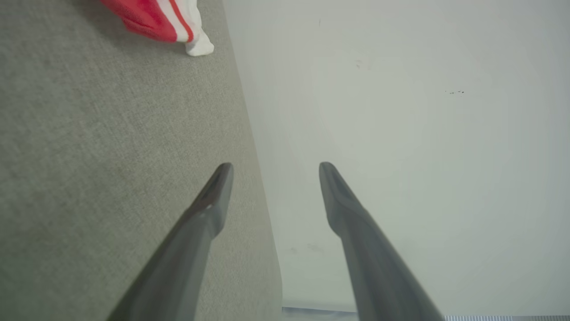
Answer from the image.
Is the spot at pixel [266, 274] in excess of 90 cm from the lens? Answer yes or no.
no
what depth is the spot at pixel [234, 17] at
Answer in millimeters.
526 mm
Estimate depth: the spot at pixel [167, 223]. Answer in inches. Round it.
7 in
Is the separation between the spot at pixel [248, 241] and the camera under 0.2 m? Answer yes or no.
no
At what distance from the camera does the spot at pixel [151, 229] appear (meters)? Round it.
0.16 m
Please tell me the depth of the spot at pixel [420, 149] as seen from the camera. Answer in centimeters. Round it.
65 cm
